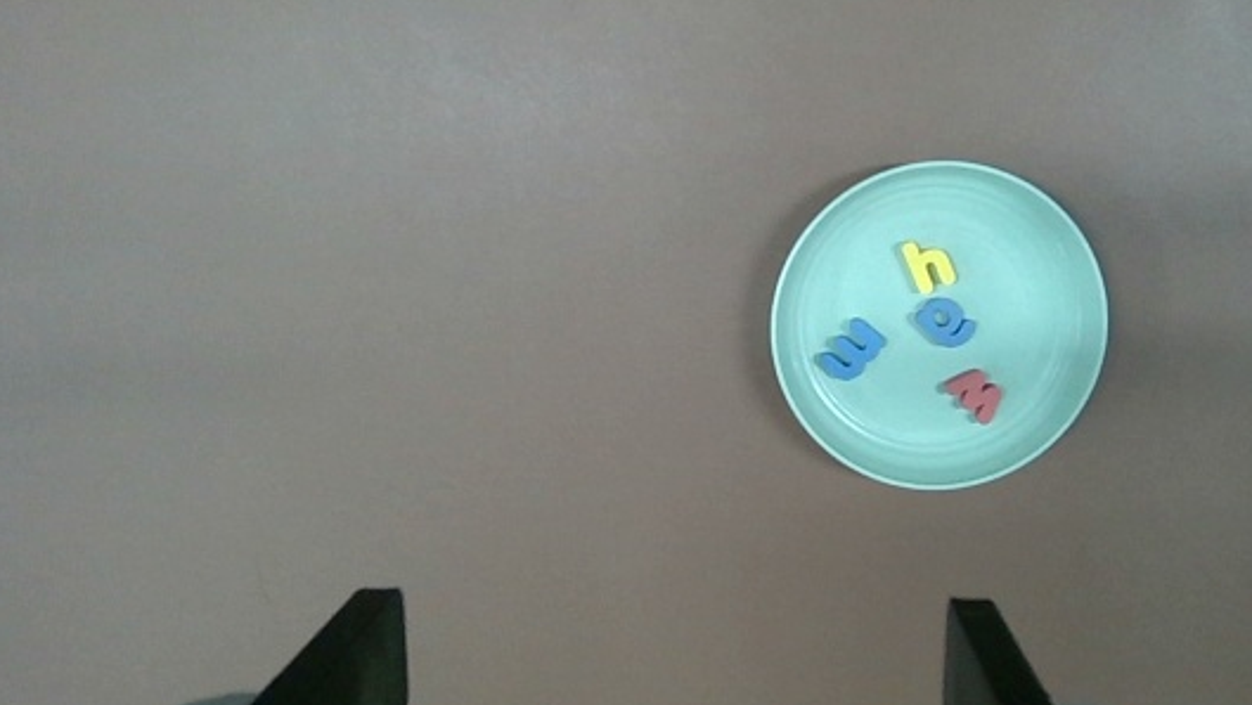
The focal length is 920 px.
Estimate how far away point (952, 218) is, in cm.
55.3
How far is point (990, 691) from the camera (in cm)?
12.3
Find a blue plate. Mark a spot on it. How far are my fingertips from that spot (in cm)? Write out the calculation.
Where the fingertips would meet: at (678, 643), depth ≈ 16.4 cm
Blue plate: at (943, 299), depth ≈ 55.8 cm
Forward = object depth − fingertip depth = 55.8 − 16.4 = 39.4 cm
Right of the fingertips ≈ 13.6 cm
Down from the fingertips ≈ -6.0 cm
Total distance = √(forward² + right² + down²) = √(39.4² + 13.6² + (-6.0)²) = 42.1 cm
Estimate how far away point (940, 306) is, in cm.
55.8
